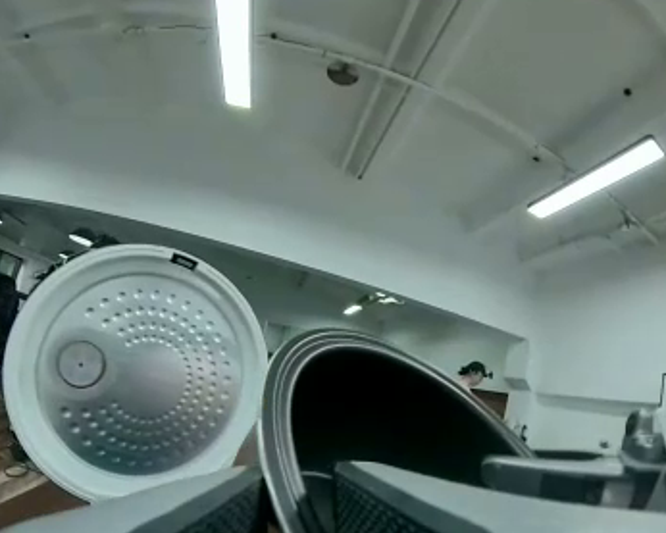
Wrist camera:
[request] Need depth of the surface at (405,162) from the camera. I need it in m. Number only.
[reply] 3.16
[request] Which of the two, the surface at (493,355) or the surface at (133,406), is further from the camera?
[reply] surface at (493,355)
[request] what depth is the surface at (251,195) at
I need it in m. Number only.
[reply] 3.11
